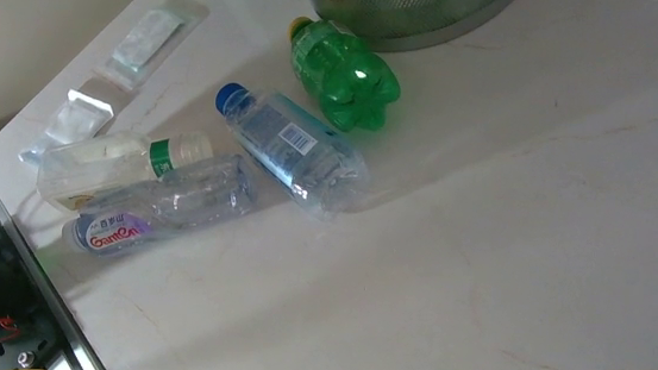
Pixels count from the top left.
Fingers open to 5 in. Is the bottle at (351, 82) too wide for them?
No

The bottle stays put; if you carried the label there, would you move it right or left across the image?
right

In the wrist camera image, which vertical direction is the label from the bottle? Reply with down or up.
down

